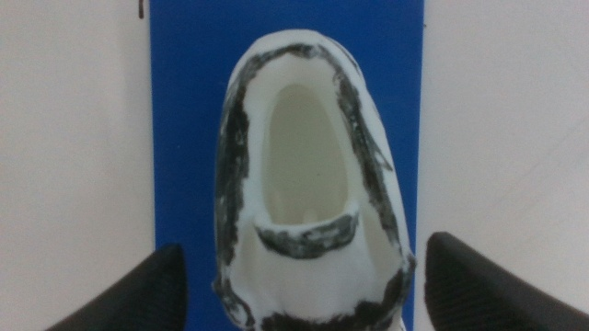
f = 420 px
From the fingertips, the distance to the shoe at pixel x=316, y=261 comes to 2 centimetres.
